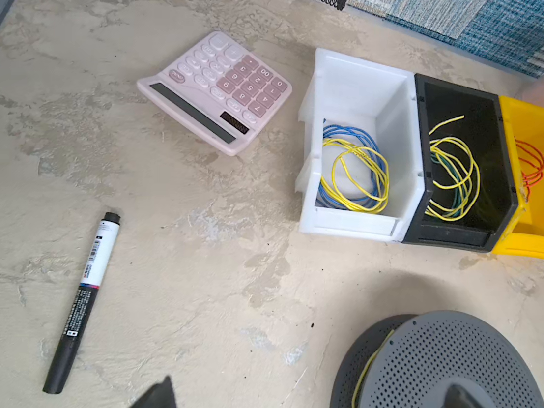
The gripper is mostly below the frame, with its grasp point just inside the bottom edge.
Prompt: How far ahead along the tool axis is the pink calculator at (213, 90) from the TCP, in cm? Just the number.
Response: 33.0

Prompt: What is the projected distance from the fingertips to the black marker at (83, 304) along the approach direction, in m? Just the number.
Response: 0.165

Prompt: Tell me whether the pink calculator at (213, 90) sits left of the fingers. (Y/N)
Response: Y

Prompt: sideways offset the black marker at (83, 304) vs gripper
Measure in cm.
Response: 19.2 left

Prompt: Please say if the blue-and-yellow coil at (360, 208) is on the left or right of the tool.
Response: right

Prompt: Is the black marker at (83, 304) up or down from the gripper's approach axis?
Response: down

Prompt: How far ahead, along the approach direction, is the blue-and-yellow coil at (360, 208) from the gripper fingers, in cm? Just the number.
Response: 26.8

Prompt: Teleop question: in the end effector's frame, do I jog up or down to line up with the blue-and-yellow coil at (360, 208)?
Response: down

